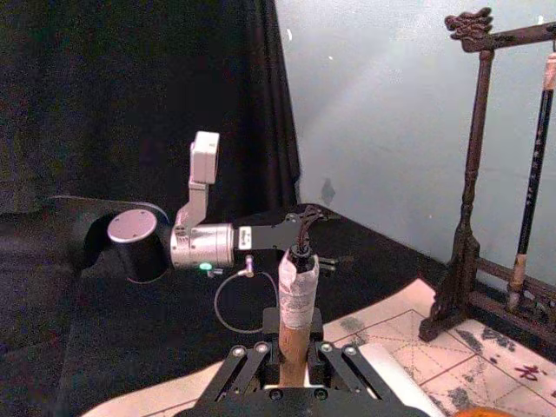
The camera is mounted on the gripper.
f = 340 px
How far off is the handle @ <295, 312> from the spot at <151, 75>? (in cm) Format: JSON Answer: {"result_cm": 89.5}
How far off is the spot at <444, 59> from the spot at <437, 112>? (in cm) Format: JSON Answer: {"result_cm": 7.9}
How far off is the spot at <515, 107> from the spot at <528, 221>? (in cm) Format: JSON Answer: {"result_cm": 19.6}
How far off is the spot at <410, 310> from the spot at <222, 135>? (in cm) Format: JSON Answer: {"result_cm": 69.7}
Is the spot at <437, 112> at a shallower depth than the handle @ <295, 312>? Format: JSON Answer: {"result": false}
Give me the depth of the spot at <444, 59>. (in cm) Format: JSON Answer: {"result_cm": 51.5}
